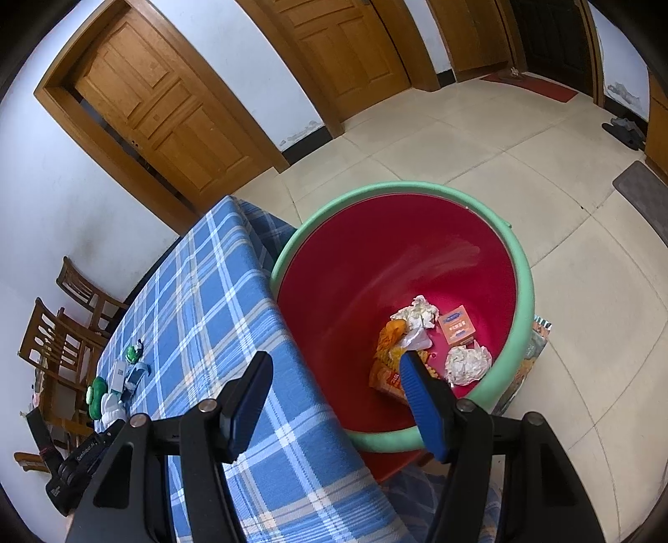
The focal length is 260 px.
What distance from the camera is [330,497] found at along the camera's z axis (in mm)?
110

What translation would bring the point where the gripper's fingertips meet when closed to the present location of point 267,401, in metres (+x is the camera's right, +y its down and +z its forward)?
(-0.048, 0.040, 0.032)

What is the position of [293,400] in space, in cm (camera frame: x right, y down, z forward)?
(-2.7, 7.1, 15.3)

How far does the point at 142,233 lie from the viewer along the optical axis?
1.543 meters

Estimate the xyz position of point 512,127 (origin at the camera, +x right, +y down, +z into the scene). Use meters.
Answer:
(0.931, -0.853, 0.896)

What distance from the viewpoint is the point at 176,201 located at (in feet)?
5.512

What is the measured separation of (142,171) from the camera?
53.63 inches

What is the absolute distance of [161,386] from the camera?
9.23 inches

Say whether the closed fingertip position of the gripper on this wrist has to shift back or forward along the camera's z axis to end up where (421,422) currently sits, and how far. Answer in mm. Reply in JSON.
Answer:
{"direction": "back", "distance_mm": 48}

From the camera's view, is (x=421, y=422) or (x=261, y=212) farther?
(x=261, y=212)

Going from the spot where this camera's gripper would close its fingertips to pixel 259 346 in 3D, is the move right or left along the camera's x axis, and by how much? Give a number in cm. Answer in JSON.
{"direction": "left", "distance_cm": 6.0}

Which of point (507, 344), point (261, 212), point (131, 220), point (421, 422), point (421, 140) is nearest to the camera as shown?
point (421, 422)

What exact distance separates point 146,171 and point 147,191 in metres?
0.209

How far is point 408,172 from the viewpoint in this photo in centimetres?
105.5

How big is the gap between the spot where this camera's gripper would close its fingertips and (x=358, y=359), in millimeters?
267

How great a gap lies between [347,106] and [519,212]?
5.030 ft

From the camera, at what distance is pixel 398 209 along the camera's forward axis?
0.261 meters

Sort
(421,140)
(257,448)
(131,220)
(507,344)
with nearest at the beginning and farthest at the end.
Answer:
(507,344) < (257,448) < (421,140) < (131,220)

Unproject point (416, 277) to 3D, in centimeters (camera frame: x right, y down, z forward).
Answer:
(12.0, -1.8, 36.6)

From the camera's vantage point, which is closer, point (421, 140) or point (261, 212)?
point (261, 212)

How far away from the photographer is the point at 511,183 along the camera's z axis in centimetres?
76.4

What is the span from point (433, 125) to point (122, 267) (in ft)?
8.392

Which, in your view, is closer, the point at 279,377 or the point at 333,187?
the point at 279,377

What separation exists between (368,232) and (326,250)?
0.178 feet

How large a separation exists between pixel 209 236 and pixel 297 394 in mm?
291

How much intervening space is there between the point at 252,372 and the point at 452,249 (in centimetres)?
25.7

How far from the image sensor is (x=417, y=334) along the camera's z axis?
37.8 centimetres
